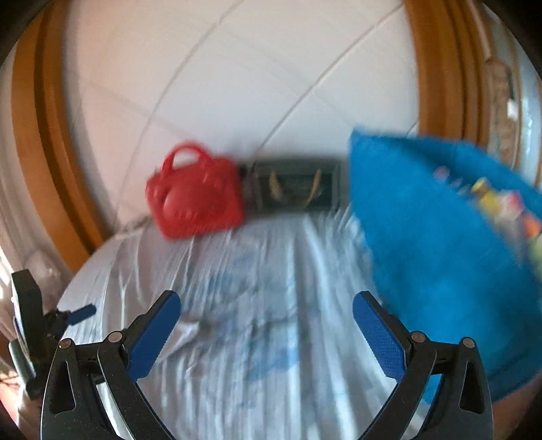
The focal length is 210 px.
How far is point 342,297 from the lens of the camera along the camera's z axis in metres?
0.40

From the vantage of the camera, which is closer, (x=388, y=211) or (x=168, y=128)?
(x=388, y=211)

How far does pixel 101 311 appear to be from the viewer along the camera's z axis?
1.403 feet

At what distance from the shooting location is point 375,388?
0.23m

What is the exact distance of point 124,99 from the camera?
54.2 cm

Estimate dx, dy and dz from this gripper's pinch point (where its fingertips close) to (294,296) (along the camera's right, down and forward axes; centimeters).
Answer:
(6.0, 10.8, 30.7)

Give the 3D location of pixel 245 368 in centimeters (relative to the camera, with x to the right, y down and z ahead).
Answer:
(-3.9, 24.8, 31.5)

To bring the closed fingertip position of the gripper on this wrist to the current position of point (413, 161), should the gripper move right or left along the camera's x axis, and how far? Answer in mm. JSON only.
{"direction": "right", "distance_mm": 188}

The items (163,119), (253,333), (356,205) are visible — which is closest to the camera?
(253,333)

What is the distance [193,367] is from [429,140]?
31.29 inches

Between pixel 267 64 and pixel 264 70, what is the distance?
1.02 inches

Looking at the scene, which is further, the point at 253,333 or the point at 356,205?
the point at 356,205

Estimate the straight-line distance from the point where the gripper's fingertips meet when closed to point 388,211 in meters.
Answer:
0.26

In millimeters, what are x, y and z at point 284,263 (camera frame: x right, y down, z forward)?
(45, 85, 524)

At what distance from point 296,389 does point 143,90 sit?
3.160 ft

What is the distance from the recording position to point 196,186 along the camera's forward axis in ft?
1.81

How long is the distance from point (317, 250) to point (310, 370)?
31.0 cm

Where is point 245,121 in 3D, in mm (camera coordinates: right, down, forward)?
(-75, -379, 654)

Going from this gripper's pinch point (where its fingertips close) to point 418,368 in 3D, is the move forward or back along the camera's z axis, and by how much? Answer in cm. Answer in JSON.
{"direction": "back", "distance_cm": 8.5}

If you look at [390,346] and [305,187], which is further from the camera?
[305,187]

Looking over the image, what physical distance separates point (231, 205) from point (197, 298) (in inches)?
11.19

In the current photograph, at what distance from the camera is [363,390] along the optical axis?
23.5 cm

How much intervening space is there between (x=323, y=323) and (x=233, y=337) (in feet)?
0.58

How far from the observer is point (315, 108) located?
63.4cm

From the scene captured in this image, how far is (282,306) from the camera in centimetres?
42.0

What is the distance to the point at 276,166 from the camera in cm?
63.3

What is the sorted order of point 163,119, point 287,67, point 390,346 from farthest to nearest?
1. point 163,119
2. point 287,67
3. point 390,346
